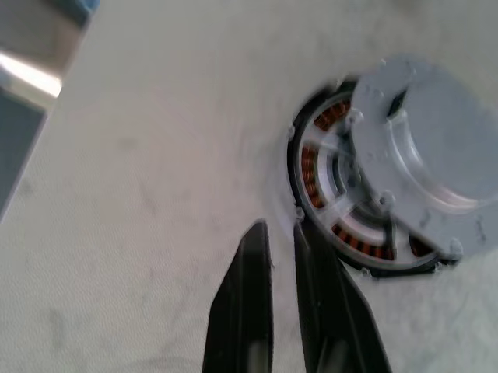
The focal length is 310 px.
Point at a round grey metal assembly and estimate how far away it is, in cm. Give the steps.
Location: (424, 137)
Endpoints: (422, 60), (422, 240)
Span in pixels = 240 − 60 = 180 px
Physical span ≈ 7.1 cm
Distance = focal length × physical span / span in pixels = 310 × 7.1 / 180 = 12.2 cm
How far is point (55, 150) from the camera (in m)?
0.14
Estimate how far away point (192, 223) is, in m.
0.14
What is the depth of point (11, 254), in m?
0.12
